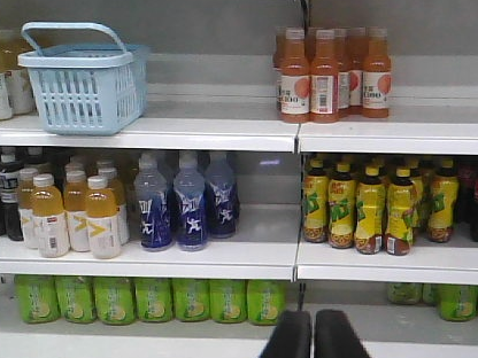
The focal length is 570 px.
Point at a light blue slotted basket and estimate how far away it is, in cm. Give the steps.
Location: (82, 80)
Opposite edges: (29, 79), (146, 79)
Apparent size = 146 - 29 = 117 px
Physical size ~ 21.1 cm
Distance = focal length * physical size / apparent size = 570 * 21.1 / 117 = 102.8 cm
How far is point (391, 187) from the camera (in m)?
1.268
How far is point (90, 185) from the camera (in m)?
1.119
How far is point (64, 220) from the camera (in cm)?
114.2
